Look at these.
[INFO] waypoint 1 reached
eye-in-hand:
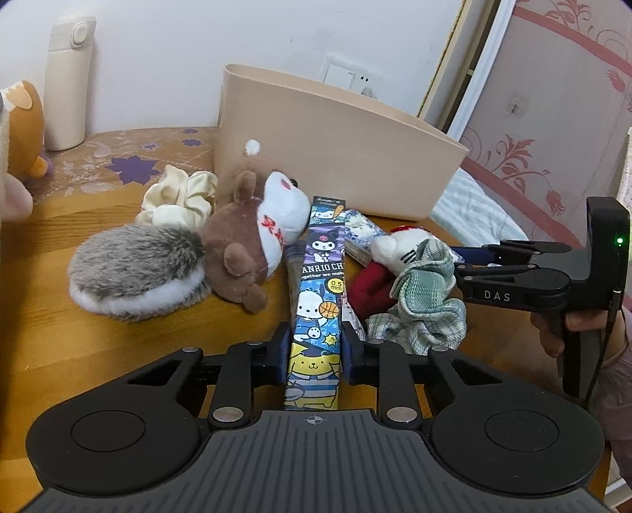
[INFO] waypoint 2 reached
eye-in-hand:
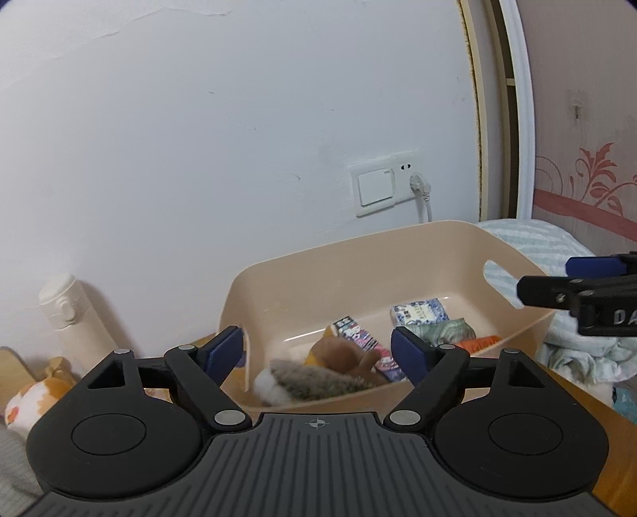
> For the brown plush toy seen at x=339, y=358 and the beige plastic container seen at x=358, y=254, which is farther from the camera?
the beige plastic container
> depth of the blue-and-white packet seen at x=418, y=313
342 millimeters
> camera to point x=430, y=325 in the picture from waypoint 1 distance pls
160 millimeters
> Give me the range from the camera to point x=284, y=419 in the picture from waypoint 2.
61 millimeters
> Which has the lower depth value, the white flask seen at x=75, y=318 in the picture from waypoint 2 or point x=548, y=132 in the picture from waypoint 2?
the white flask seen at x=75, y=318 in the picture from waypoint 2
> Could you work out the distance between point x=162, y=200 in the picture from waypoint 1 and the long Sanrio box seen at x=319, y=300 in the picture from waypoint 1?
140 millimeters
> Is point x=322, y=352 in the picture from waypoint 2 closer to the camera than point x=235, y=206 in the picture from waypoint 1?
no
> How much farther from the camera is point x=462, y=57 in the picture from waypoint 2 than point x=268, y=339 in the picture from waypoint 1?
309 millimeters
